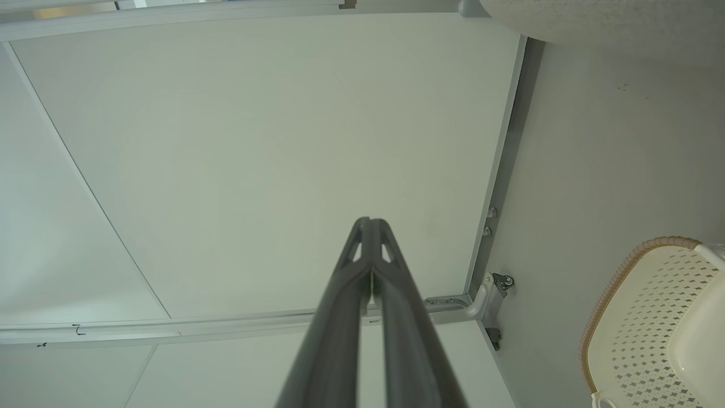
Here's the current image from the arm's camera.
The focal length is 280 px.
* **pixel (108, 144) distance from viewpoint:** 713 millimeters
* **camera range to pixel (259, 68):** 646 millimeters
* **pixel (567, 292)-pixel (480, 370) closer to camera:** Pixel (567, 292)
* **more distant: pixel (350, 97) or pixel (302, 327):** Pixel (302, 327)
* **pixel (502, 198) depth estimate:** 913 millimeters
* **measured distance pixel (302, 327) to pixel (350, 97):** 814 millimeters
